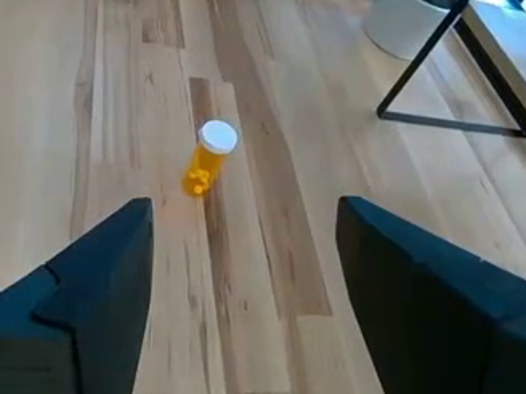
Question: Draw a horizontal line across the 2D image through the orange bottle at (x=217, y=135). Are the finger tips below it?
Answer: Yes.

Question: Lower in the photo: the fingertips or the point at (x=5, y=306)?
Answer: The point at (x=5, y=306) is lower in the photo.

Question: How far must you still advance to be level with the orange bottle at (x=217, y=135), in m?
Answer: 0.245 metres or so.

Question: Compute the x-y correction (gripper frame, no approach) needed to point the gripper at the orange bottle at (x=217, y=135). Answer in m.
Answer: Move the gripper 0.003 metres left and 0.076 metres down.

